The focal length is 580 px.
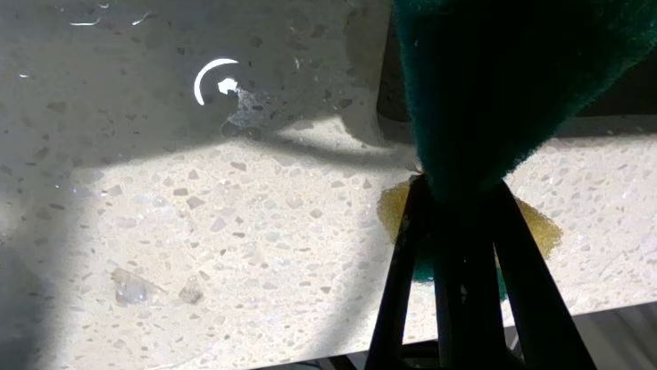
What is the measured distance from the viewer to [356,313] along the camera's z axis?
8.37 inches

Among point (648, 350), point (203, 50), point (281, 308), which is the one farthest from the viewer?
point (648, 350)

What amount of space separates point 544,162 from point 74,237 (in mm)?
139

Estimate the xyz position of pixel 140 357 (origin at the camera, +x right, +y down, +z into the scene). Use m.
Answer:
(-0.063, 0.059, 0.203)

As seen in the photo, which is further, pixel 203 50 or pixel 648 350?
pixel 648 350

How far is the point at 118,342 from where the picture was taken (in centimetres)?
19.5

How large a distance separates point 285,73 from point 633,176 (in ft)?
0.424

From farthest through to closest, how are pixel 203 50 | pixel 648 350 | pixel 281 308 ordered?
pixel 648 350 > pixel 281 308 > pixel 203 50

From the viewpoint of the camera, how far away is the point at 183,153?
0.503 ft

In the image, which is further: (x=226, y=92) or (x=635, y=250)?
(x=635, y=250)

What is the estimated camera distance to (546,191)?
0.619 ft

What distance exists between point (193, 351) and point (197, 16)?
123mm

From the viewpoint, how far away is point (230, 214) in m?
0.170

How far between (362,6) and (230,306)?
108mm

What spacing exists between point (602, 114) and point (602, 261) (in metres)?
0.068

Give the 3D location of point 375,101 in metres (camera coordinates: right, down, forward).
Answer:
(0.013, -0.022, 0.155)

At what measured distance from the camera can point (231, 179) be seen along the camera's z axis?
0.162 m

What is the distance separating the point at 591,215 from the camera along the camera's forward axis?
0.203 m

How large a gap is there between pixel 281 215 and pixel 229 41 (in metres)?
0.057

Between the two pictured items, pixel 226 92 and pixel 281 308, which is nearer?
pixel 226 92

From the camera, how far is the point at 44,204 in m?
0.156

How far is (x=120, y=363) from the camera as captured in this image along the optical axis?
0.665ft

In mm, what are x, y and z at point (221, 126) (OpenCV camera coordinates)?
(-26, -14, 150)
